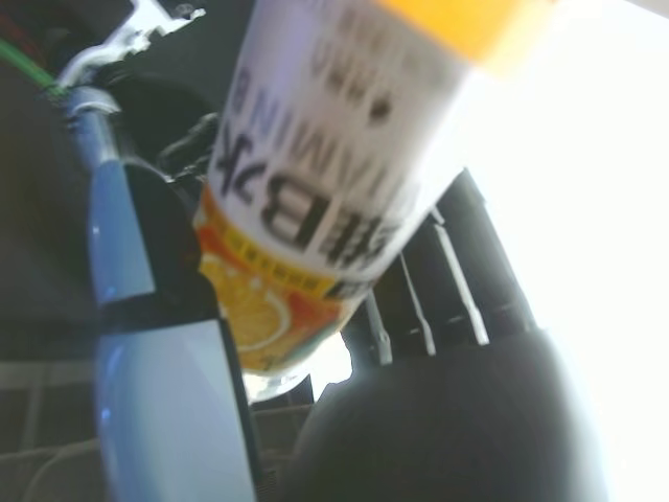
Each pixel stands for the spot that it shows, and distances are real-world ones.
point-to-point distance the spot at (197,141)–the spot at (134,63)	10.0 cm
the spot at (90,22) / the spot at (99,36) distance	1.2 cm
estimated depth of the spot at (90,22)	27.7 cm
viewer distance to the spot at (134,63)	30.1 cm
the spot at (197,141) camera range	29.9 cm
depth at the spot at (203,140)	30.1 cm
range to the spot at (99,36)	28.2 cm
